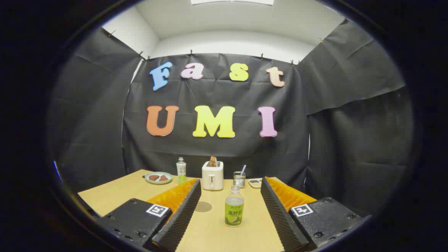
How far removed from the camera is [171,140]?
0.961 meters

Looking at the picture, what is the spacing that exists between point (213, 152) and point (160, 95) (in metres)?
0.803

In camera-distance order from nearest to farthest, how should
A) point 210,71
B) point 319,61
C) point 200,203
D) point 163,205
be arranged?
point 163,205 → point 200,203 → point 319,61 → point 210,71

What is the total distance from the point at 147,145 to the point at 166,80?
0.742 m

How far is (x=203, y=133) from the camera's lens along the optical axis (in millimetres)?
995

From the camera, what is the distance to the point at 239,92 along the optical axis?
3.613 feet

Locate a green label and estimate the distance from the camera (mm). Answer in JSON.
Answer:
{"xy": [234, 210], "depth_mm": 281}

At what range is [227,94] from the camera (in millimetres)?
1092

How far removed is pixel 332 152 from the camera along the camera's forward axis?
0.631 meters

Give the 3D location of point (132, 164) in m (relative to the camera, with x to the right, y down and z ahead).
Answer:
(-0.887, 0.401, 0.875)

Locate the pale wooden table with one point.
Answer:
[110, 193]

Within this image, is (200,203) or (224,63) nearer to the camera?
(200,203)

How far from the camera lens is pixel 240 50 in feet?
3.972

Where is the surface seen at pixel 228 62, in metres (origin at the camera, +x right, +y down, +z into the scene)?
(0.037, -0.784, 1.168)

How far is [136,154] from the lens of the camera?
902 mm

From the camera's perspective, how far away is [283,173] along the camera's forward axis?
920 mm

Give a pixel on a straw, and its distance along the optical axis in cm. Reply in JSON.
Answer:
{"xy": [243, 169], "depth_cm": 78.5}

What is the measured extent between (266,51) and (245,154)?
1.412 m

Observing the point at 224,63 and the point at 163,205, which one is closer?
the point at 163,205

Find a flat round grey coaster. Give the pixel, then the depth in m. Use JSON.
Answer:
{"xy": [203, 206], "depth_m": 0.419}

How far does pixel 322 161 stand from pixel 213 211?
3.013 feet
